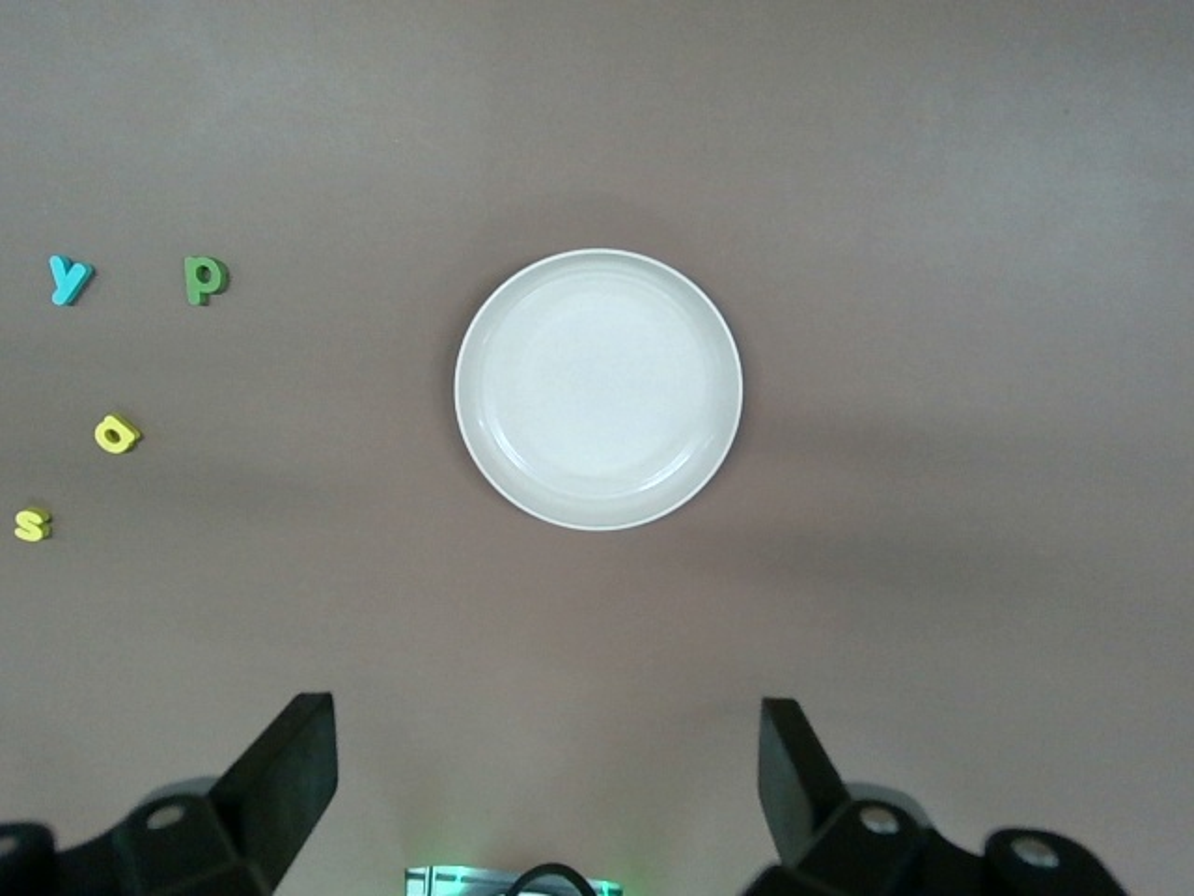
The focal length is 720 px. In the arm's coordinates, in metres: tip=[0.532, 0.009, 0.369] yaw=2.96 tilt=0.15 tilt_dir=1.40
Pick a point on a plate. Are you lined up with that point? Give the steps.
Plate: pixel (599, 368)
Going straight down, the gripper lands at: (580, 399)
Gap right in the picture: about 0.014 m
Gap up in the picture: about 0.023 m
Picture right, in the arm's axes = (cos(yaw), sin(yaw)) = (cos(2.96), sin(2.96)) = (-0.984, 0.181)
Picture up, in the arm's axes = (-sin(yaw), cos(yaw)) = (-0.181, -0.984)
Move = gap right * picture right + gap up * picture up = 0.014 * (-0.984, 0.181) + 0.023 * (-0.181, -0.984) = (-0.018, -0.020) m
Goal = tip + move = (0.532, 0.009) + (-0.018, -0.020) = (0.514, -0.011) m
Distance to move = sqrt((-0.018)^2 + (-0.020)^2) = 0.027 m
Lined up (within 0.02 m)? 0.027 >= 0.02, so no
